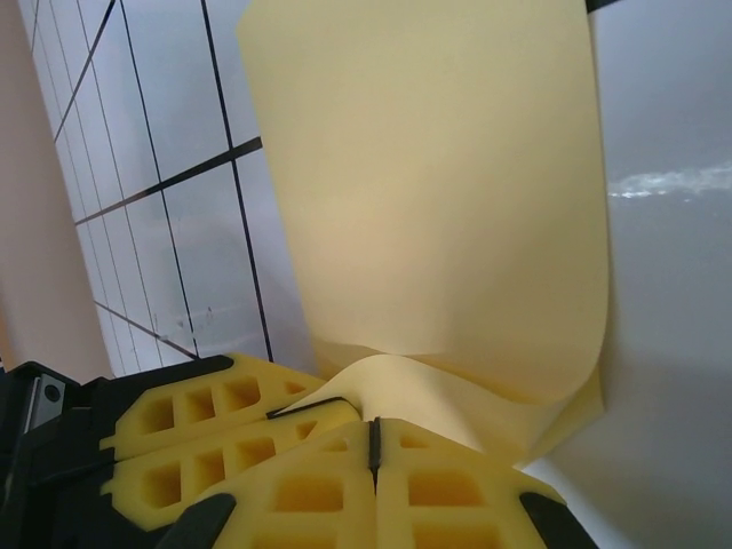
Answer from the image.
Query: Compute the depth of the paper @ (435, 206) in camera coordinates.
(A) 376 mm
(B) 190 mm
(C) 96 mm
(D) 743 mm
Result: (C) 96 mm
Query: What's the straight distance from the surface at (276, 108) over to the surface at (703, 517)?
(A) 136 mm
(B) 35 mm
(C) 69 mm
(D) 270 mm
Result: (A) 136 mm
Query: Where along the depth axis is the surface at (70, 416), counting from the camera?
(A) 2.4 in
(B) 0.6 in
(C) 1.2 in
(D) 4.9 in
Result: (D) 4.9 in
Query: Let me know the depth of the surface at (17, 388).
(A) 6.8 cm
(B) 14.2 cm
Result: (B) 14.2 cm
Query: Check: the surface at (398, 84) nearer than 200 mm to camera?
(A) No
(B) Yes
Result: (B) Yes
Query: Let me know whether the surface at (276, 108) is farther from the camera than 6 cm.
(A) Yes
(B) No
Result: (A) Yes
